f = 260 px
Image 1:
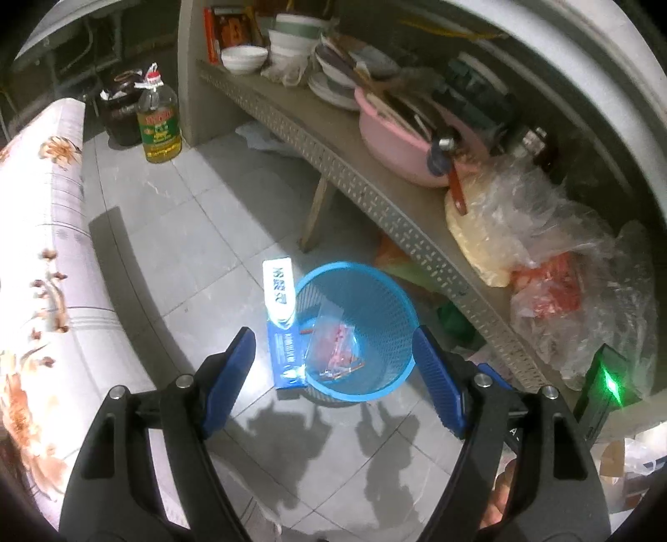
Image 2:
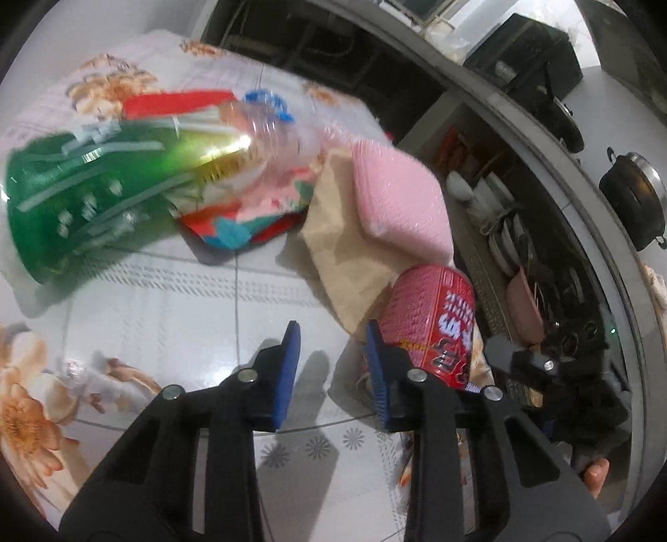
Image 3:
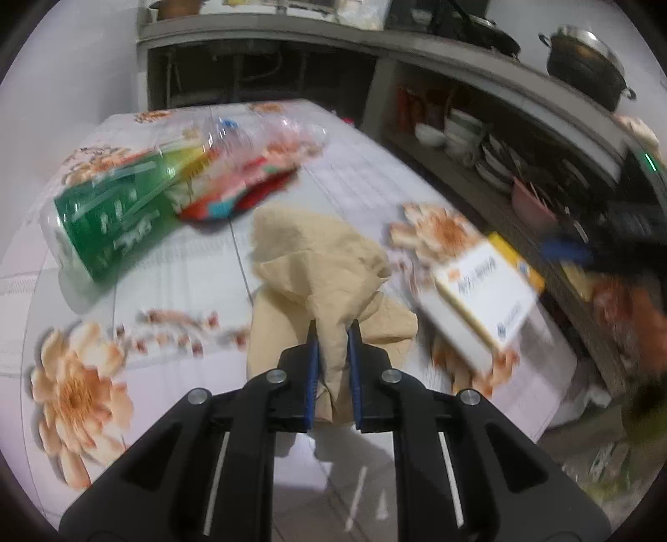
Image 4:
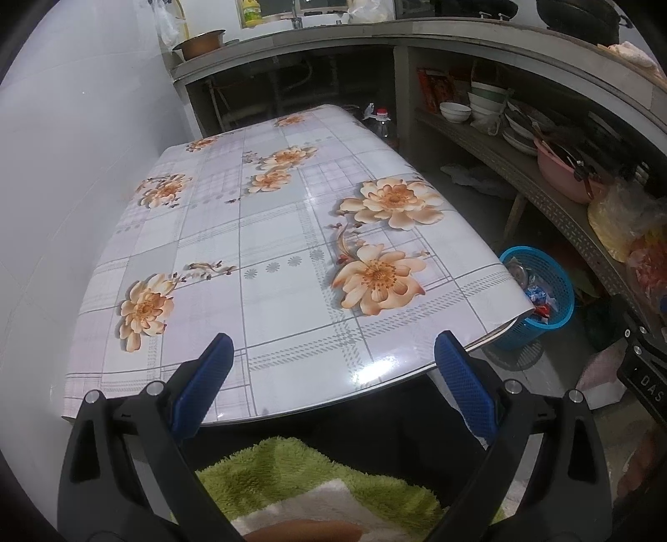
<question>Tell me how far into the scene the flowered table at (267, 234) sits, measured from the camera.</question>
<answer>30.6 cm.</answer>
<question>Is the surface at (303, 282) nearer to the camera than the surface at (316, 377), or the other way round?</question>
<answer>The surface at (316, 377).</answer>
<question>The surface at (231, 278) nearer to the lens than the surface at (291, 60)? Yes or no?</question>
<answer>Yes.</answer>
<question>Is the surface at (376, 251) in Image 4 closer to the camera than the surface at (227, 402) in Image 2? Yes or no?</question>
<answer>No.</answer>
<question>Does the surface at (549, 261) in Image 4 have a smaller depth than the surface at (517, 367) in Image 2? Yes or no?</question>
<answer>No.</answer>
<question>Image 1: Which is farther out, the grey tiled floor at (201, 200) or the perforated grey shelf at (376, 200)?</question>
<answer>The grey tiled floor.</answer>
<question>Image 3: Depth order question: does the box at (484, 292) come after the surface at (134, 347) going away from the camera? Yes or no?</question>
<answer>Yes.</answer>
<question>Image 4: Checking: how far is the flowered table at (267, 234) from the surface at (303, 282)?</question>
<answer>9.2 cm.</answer>
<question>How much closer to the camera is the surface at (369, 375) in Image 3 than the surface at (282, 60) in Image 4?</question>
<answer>84.7 cm.</answer>
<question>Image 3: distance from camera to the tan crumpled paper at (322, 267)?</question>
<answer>11.8 cm.</answer>
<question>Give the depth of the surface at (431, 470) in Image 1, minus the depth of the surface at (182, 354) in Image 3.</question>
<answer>39.0 cm.</answer>
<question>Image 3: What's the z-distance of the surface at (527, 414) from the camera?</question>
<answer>12.6 cm.</answer>
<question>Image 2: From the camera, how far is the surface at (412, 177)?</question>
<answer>18.3 cm.</answer>
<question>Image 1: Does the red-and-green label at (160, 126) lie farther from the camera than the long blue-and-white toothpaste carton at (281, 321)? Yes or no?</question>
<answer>Yes.</answer>
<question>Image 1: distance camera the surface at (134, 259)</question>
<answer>56.6 cm.</answer>
